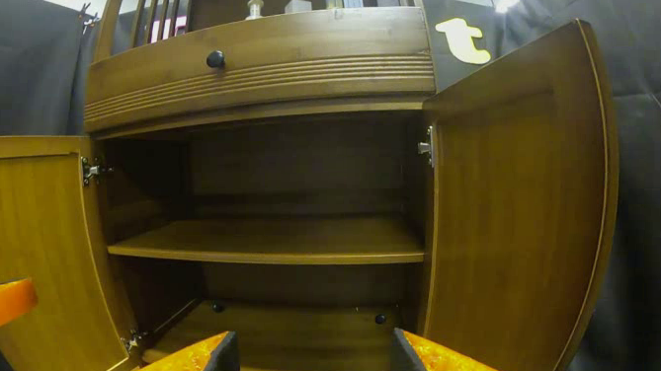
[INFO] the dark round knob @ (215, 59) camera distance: 0.373 m
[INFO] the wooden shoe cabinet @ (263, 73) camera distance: 0.379 m
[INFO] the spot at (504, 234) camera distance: 0.198 m
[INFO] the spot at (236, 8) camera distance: 0.734 m
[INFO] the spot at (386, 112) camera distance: 0.429 m
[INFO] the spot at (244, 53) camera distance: 0.380 m
